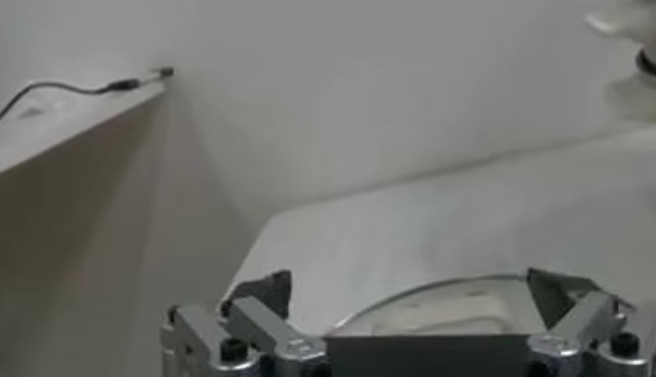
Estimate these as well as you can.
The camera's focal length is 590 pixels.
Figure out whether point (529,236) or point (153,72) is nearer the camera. point (529,236)
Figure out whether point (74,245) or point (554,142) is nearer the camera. point (554,142)
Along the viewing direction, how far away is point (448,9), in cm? 69.2
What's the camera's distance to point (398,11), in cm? 70.4
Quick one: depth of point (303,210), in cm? 76.9
